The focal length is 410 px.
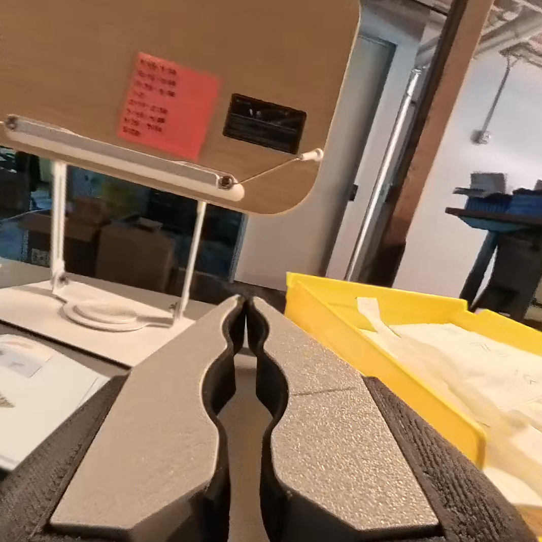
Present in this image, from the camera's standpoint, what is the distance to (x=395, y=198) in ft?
9.563

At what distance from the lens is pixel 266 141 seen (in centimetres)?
39.8

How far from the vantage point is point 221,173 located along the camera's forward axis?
0.372 meters

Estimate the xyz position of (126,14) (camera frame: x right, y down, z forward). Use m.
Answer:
(-0.133, -0.222, 0.403)

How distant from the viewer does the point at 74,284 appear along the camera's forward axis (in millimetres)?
490

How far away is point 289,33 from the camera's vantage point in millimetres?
413

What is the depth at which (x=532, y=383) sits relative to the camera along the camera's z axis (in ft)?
0.822

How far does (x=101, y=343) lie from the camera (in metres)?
0.355

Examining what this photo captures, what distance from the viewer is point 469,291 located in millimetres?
2317

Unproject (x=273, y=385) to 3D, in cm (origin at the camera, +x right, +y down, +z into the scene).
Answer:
(0.0, 2.9, 9.8)

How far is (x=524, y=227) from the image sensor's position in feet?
6.894

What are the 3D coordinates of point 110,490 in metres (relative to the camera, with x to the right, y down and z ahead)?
(-0.028, 0.038, 0.063)
